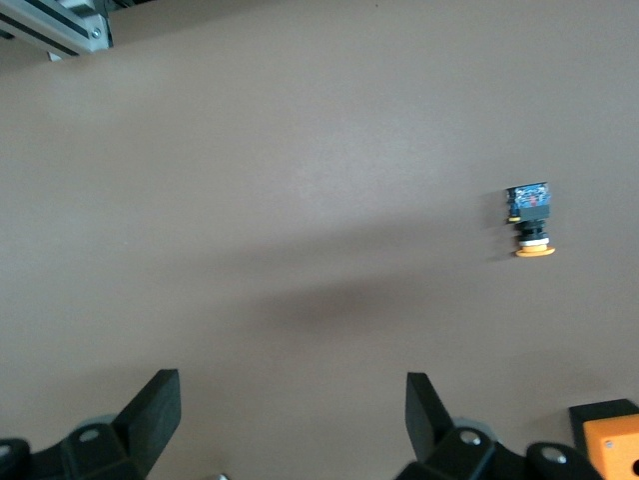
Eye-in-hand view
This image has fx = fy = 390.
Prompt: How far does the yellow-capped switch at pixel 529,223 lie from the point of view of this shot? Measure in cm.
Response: 42.4 cm

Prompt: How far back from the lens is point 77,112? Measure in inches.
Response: 18.5 in

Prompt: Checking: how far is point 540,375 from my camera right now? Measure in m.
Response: 0.467 m

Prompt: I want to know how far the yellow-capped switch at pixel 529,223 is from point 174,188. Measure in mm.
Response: 416 mm

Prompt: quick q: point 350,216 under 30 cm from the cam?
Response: no

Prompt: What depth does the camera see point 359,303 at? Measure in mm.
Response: 473 mm

